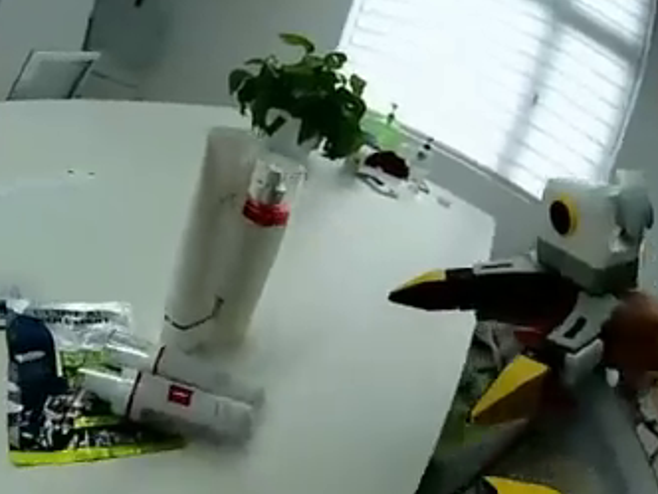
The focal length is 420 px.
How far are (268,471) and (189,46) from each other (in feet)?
10.520

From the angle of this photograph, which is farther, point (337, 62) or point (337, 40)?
point (337, 40)

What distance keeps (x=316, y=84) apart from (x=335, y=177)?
0.924 ft

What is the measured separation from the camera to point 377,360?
1.467 feet

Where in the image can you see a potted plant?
(308, 92)

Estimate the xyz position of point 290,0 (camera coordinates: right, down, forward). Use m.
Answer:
(-0.157, -1.680, 2.511)

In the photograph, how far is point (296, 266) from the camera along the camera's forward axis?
565mm

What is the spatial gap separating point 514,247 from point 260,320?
224.7 centimetres

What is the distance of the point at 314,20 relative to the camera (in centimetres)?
250.3

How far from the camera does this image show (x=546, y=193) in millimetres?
270

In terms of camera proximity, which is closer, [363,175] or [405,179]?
[363,175]

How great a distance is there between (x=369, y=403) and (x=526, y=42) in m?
2.513

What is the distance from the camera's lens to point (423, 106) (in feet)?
8.014

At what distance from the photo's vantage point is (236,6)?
2.629 m

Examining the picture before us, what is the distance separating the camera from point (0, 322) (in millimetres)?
257

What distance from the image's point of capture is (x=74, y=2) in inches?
87.19

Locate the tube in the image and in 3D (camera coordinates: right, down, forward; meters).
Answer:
(209, 248), at (-0.084, 0.001, 0.287)

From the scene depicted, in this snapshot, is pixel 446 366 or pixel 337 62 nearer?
pixel 446 366

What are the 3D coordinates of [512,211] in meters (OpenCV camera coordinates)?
(1.092, -0.230, 2.302)
